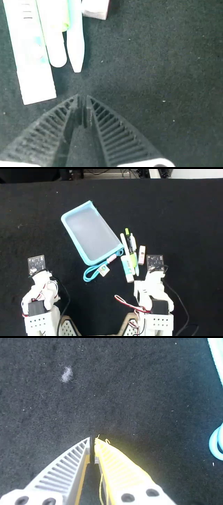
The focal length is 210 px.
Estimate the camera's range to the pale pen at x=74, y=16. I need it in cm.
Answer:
About 13.4 centimetres
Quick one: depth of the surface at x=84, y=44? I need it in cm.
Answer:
About 13.6 centimetres
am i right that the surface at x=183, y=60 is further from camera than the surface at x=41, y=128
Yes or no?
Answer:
Yes
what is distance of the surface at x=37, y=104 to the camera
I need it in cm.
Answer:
About 13.6 centimetres
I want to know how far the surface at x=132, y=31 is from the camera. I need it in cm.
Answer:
About 14.2 centimetres
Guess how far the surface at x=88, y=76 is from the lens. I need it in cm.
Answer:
About 14.0 centimetres
